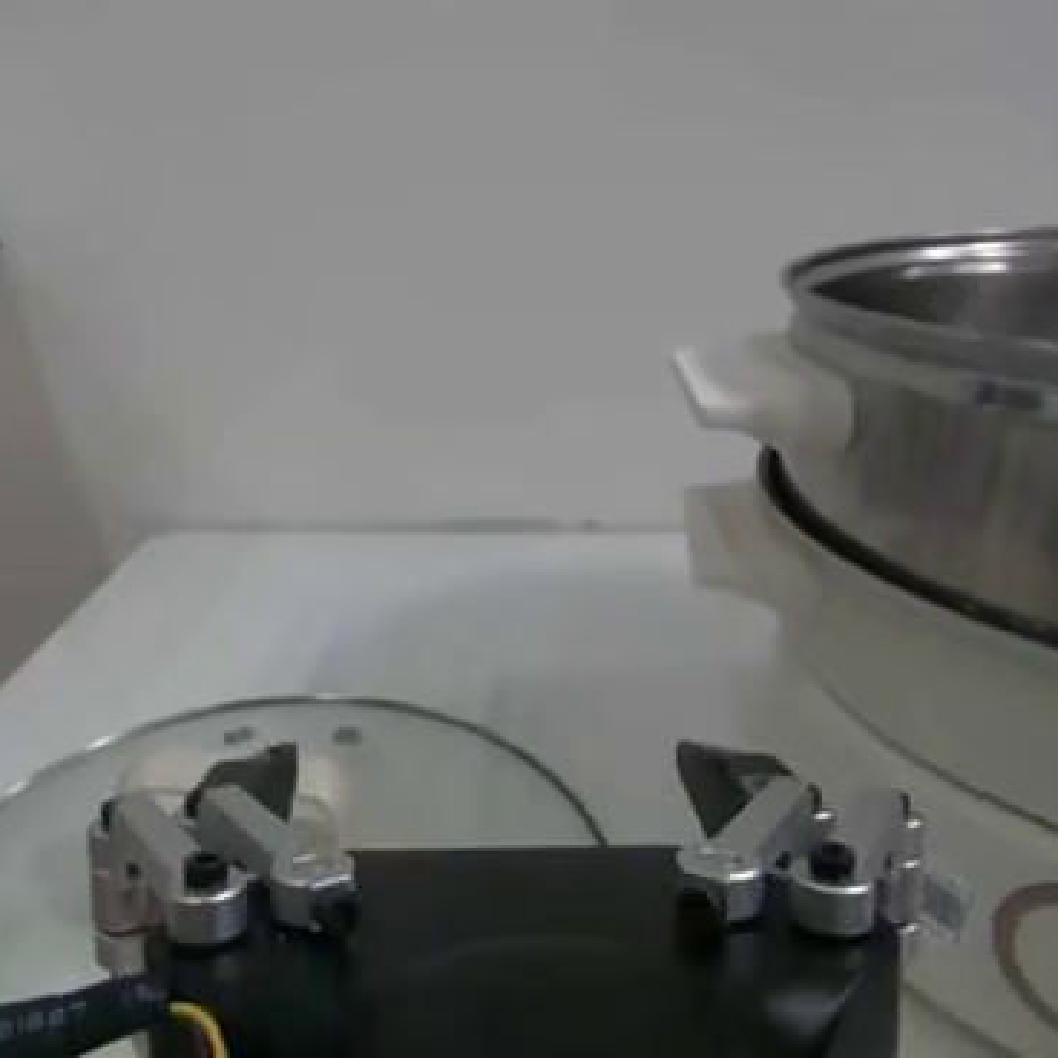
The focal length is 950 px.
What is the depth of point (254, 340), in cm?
66.7
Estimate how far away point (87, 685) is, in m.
0.523
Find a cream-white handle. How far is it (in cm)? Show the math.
Position in the image: (754, 386)
Edge pixels: (685, 392), (849, 392)
Apparent size = 849 − 685 = 164 px
True size ≈ 4.9 cm
Distance from the camera = focal length × true size ÷ apparent size = 950 × 4.9 ÷ 164 = 28.4 cm
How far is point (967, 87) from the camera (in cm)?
54.8
